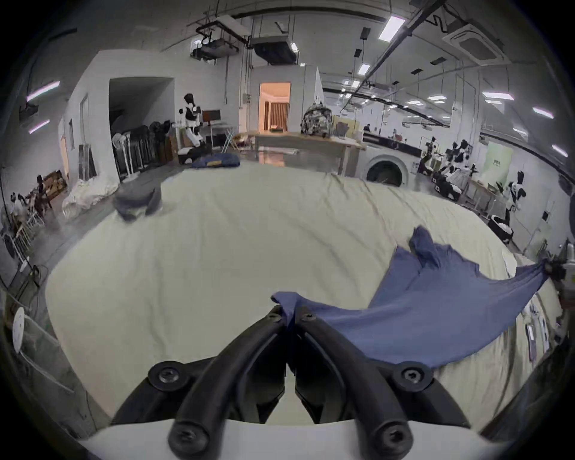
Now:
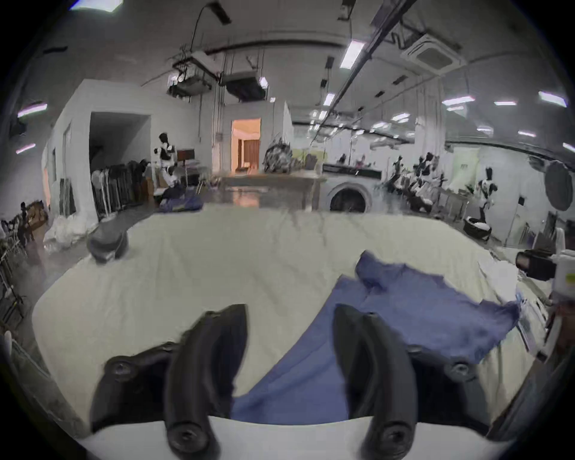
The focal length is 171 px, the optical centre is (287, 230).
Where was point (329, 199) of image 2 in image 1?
[367, 168]
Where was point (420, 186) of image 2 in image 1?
[451, 172]
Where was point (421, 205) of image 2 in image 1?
[450, 191]
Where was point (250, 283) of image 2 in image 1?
[311, 245]
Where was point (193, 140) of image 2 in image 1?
[219, 101]
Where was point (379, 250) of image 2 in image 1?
[425, 227]
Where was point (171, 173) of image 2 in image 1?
[196, 133]
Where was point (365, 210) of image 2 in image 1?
[401, 186]
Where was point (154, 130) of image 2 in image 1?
[178, 92]
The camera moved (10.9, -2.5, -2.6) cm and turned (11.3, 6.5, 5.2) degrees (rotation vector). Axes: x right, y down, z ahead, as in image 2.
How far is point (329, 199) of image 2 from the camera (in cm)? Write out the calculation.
Same point in image 1: (367, 168)
Lens distortion: too large to triangulate
Depth ≈ 149.6 cm
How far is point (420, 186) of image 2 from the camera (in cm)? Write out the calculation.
Same point in image 1: (451, 172)
Lens distortion: too large to triangulate
Depth ≈ 346.5 cm
